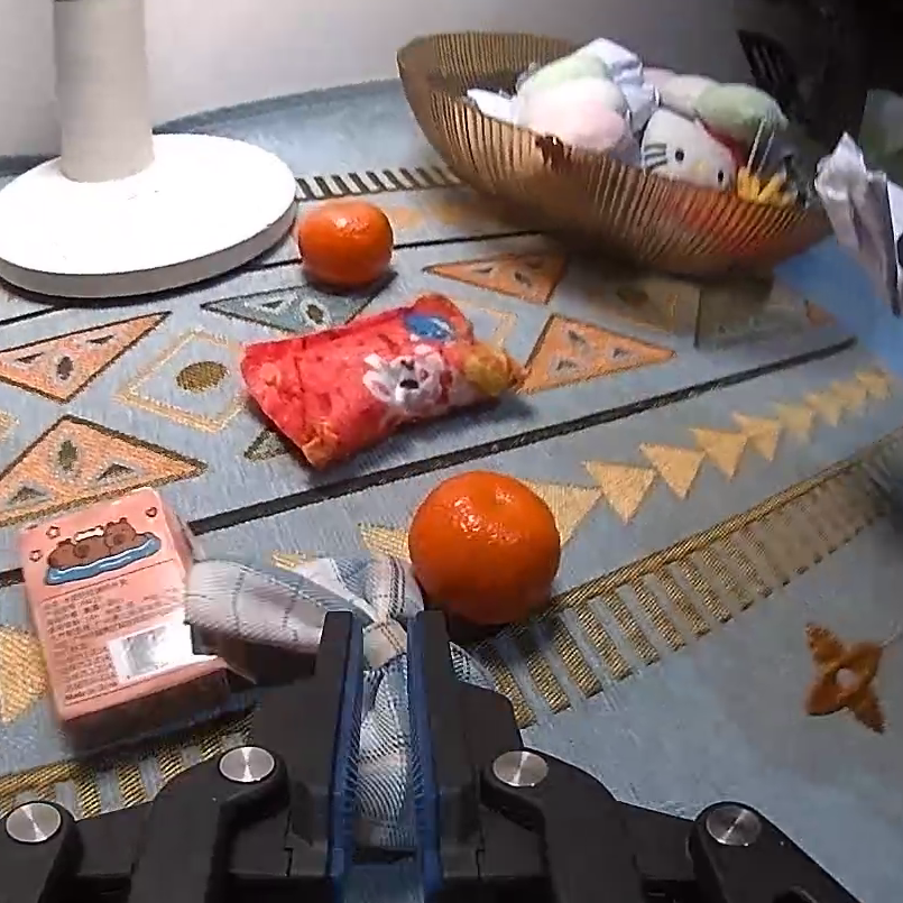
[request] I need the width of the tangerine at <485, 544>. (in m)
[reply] 0.039 meters, roughly.
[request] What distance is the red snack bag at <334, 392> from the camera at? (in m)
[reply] Estimated at 0.209 meters.
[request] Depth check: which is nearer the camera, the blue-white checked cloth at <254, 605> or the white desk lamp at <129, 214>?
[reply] The blue-white checked cloth.
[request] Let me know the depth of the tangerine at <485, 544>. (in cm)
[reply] The camera is 16.3 centimeters from the tangerine at <485, 544>.
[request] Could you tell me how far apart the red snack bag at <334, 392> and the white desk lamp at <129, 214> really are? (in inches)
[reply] Just about 6.2 inches.
